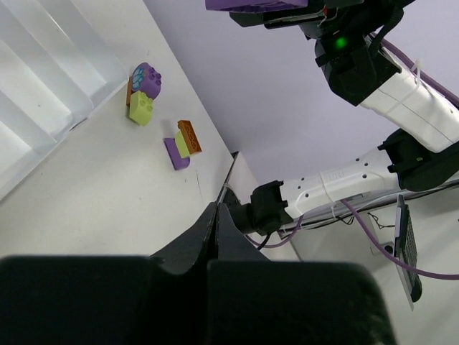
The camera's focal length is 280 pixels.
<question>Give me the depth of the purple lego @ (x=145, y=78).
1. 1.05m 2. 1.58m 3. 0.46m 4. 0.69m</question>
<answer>3</answer>
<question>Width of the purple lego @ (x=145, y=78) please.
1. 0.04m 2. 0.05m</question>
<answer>2</answer>
